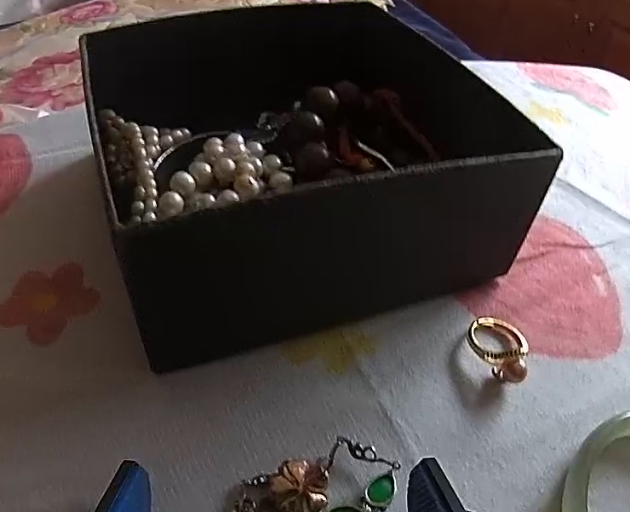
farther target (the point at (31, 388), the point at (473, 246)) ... the point at (473, 246)
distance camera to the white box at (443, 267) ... can't see any white box
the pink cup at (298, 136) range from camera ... can't see any pink cup
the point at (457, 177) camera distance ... 13.2 centimetres
